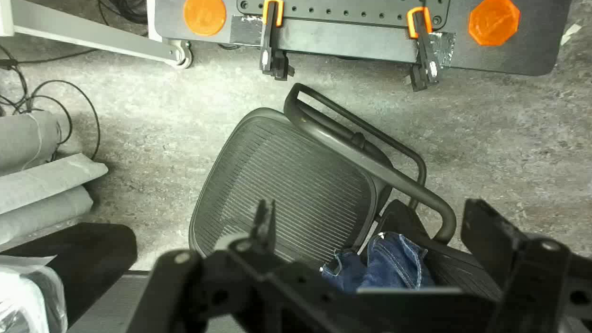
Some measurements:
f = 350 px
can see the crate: nope
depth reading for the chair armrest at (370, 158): 2ft
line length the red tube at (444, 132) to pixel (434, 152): not in frame
